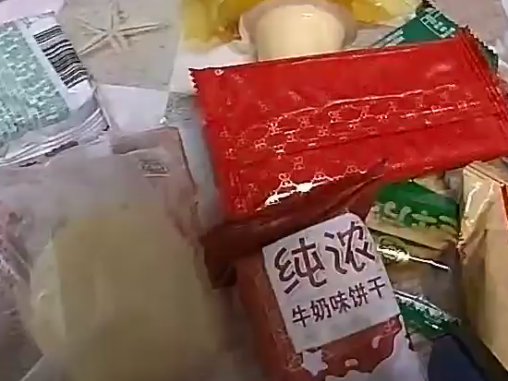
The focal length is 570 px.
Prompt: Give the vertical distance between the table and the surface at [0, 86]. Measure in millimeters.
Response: 27

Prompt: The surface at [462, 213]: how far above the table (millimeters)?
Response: 24

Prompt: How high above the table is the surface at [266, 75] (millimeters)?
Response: 30

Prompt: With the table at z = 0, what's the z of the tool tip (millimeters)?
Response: 48

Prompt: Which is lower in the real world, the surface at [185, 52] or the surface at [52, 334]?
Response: surface at [185, 52]

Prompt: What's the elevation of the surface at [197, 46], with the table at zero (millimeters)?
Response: 0

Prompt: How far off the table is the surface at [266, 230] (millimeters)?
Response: 39

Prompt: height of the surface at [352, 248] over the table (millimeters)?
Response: 41

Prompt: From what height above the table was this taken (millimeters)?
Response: 175

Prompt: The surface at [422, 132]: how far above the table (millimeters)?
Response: 30

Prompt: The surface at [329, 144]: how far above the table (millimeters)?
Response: 29

